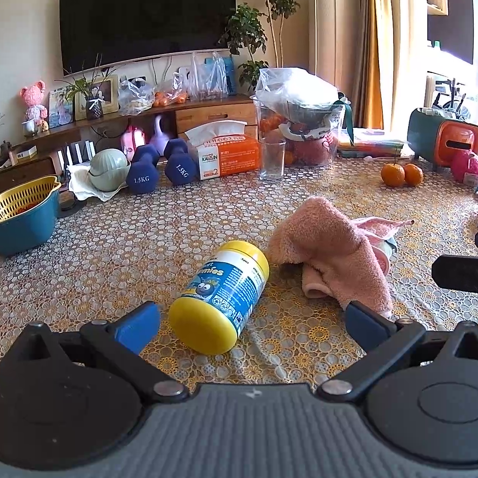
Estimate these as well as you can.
Operator: If the tissue box at (229, 152) stays put, does the plastic bottle need a nudge closer to the camera or farther from the camera to meet it?
[a] closer
[b] farther
Robot: b
Operator: So in this shot, is the crumpled pink towel at (329, 254) right or left of the plastic bottle?
[a] right
[b] left
Robot: a
Operator: Direction check: does moving the crumpled pink towel at (329, 254) to the tissue box at (229, 152) mean going left or right in the image?
[a] left
[b] right
Robot: a
